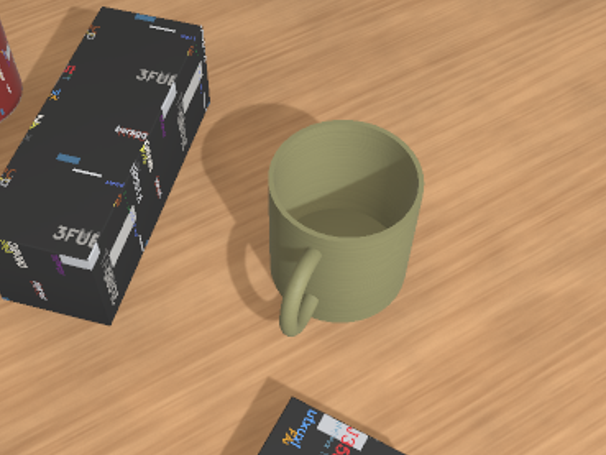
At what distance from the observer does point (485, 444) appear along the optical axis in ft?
1.588

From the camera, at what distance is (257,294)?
53.6 centimetres

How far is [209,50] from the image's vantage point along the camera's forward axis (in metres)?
0.659

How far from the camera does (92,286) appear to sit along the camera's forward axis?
484 mm

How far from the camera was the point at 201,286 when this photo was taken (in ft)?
1.768

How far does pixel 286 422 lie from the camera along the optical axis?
46.1 centimetres
